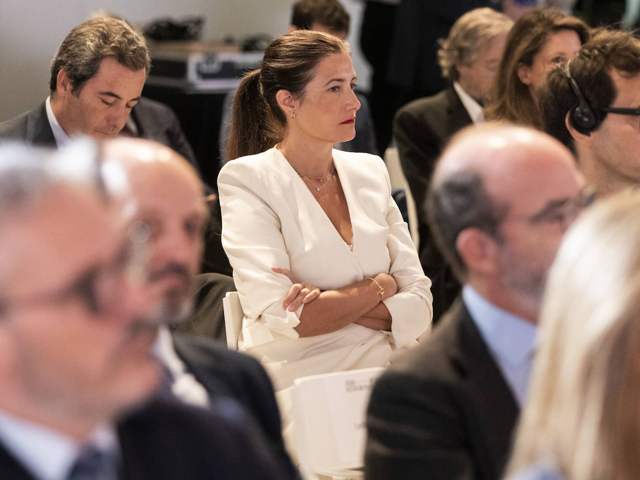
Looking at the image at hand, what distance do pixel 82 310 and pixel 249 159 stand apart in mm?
3331

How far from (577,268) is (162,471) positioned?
1.88ft

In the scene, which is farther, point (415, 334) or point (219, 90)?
point (219, 90)

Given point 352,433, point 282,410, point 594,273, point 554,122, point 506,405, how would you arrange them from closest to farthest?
point 594,273 < point 506,405 < point 352,433 < point 282,410 < point 554,122

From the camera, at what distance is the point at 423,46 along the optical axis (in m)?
10.8

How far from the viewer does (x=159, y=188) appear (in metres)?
2.17

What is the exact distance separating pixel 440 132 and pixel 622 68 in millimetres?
2709

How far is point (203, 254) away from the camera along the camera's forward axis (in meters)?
5.87

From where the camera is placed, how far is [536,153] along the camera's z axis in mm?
2939

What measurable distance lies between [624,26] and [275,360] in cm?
254

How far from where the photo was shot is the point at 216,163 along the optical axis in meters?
9.97

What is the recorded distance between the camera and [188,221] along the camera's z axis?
7.11 ft

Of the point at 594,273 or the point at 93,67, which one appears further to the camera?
the point at 93,67

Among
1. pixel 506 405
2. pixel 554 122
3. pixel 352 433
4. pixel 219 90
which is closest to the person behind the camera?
pixel 506 405

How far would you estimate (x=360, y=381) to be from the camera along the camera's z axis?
3.78 m

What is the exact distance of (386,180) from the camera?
5409 mm

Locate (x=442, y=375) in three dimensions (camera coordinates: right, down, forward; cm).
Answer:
(20, 22, 265)

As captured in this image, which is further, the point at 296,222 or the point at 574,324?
the point at 296,222

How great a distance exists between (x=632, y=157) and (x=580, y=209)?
7.19 feet

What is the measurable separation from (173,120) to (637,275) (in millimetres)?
5788

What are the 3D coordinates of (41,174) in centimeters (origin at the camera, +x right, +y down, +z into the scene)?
(-31, -7, 182)

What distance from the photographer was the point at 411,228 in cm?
684

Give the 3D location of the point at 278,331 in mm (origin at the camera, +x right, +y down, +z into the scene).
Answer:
(-121, 266, 4759)
